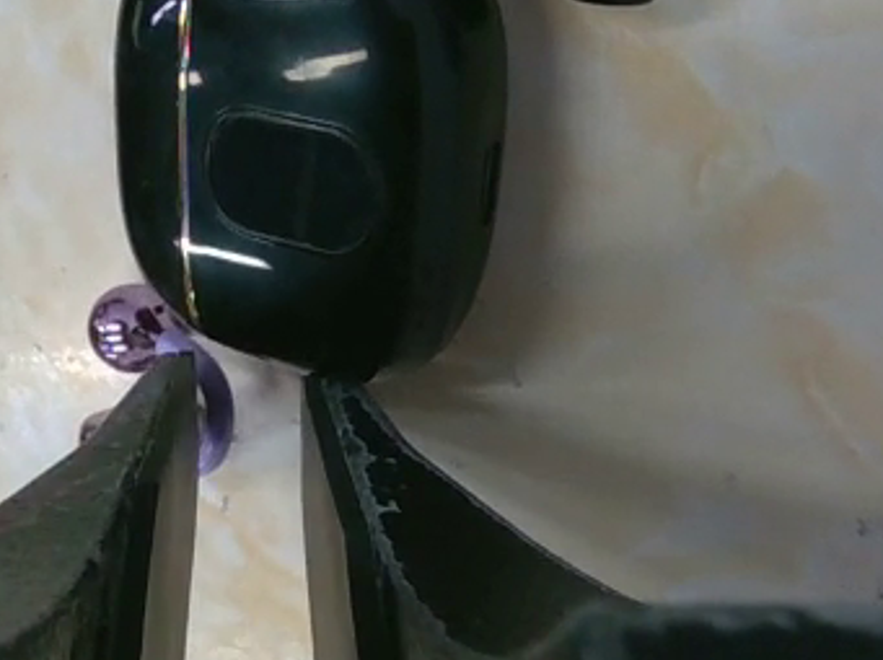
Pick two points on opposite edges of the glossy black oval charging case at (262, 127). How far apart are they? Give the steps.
True size ~ 4.3 cm
Edge pixels: (117, 112), (501, 152)
Size in the image = sqrt((501 - 117)**2 + (152 - 112)**2) = 386 px
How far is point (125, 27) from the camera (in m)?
0.126
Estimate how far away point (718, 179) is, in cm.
11.3
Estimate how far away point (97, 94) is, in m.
0.159
